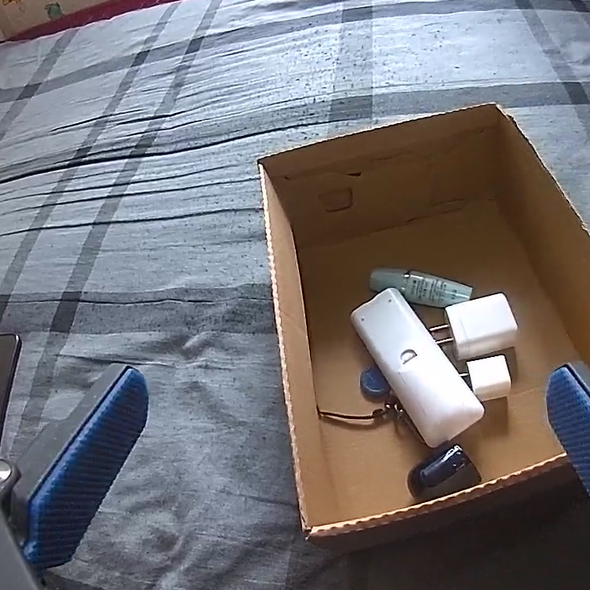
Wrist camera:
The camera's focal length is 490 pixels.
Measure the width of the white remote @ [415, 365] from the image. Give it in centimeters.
The real-world width of the white remote @ [415, 365] is close to 4.6 centimeters.
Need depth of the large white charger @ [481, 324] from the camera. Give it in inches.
The large white charger @ [481, 324] sits 14.1 inches from the camera.
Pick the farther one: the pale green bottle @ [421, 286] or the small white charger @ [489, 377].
Comparing the small white charger @ [489, 377] and the pale green bottle @ [421, 286], the more distant object is the pale green bottle.
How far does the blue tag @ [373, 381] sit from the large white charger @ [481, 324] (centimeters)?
As the crow flies, the large white charger @ [481, 324] to the blue tag @ [373, 381] is 9.5 centimeters.
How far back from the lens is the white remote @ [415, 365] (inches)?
The white remote @ [415, 365] has a depth from the camera of 13.4 inches.
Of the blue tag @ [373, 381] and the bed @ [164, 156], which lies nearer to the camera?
Of the blue tag @ [373, 381] and the bed @ [164, 156], the lower depth value goes to the blue tag.
